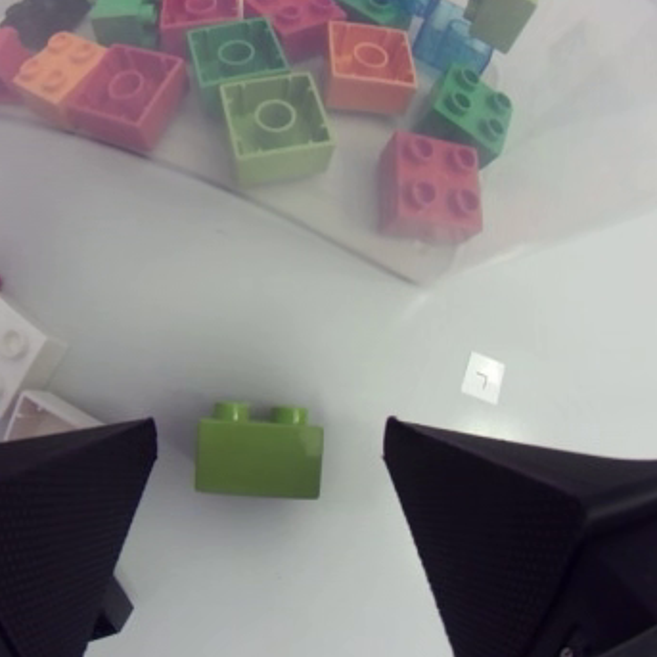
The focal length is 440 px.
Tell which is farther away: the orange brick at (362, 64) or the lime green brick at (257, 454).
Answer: The lime green brick
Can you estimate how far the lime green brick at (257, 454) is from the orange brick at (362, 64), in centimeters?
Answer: About 8.8 centimeters
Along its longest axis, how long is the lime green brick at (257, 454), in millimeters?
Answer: About 31 millimeters
